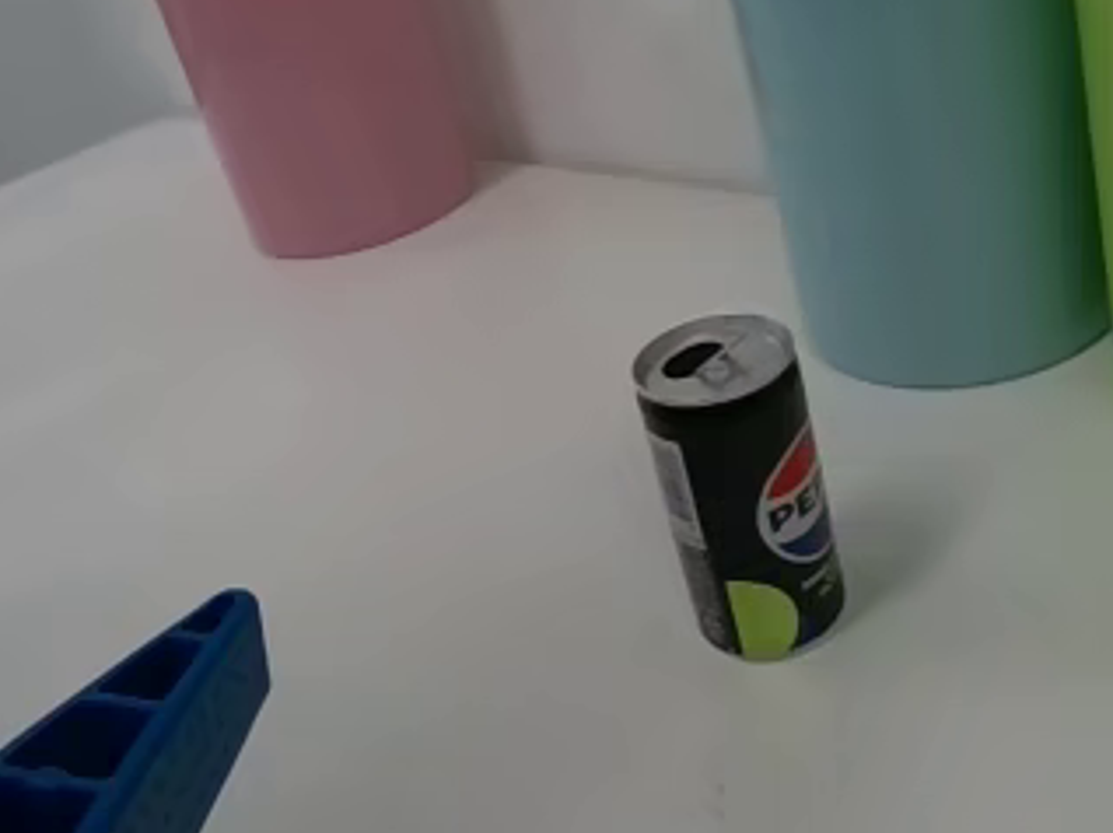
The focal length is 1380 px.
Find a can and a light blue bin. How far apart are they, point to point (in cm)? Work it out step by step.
Can: at (743, 491), depth ≈ 42.5 cm
Light blue bin: at (915, 92), depth ≈ 52.3 cm
Difference in the image plane ≈ 14.7 cm
Depth difference = 52.3 - 42.5 = 9.8 cm
Total distance = √(difference in the image plane² + depth difference²) = √(14.7² + 9.8²) = 17.7 cm
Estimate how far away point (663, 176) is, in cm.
85.2
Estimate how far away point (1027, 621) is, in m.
0.448
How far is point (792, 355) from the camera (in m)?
0.427
